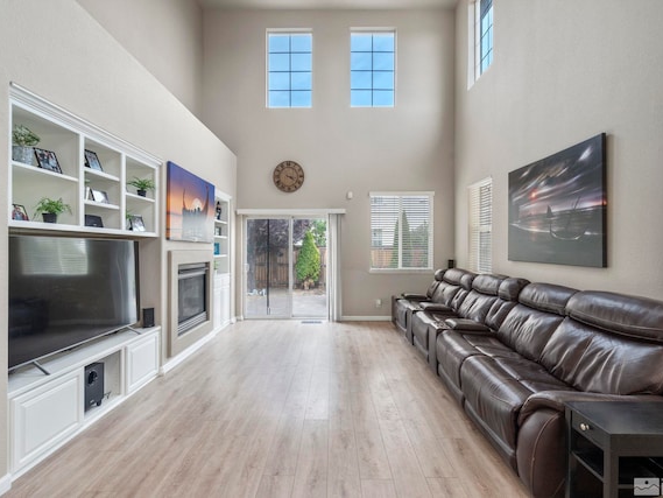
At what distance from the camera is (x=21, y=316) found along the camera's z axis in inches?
91.0

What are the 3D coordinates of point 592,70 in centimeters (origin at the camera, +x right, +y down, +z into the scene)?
(221, -151, 311)

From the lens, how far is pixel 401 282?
22.6 ft

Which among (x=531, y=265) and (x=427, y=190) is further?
(x=427, y=190)

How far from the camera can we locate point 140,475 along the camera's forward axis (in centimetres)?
224

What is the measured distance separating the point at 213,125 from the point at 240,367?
4710mm

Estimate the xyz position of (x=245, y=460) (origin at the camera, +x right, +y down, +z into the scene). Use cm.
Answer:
(-56, 137, 239)

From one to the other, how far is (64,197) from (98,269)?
0.65 meters

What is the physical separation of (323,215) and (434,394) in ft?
13.6

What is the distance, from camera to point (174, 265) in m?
4.19

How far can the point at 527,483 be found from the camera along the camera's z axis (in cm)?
198

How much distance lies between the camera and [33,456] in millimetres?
2283

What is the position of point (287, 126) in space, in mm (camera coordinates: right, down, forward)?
(-830, -2298, 6896)

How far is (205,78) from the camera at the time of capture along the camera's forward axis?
690cm

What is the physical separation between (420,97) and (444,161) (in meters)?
1.28

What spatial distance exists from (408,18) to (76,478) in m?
7.83

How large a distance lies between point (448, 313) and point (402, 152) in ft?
11.0

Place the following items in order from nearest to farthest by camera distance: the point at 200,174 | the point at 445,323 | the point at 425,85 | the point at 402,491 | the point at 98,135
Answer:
the point at 402,491
the point at 98,135
the point at 445,323
the point at 200,174
the point at 425,85

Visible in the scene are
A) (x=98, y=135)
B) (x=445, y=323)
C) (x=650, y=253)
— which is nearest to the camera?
(x=650, y=253)

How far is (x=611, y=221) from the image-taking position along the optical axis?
2902mm

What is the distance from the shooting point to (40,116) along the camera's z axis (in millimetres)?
2437

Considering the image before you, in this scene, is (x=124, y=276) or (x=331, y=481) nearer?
(x=331, y=481)

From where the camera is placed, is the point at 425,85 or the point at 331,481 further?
the point at 425,85
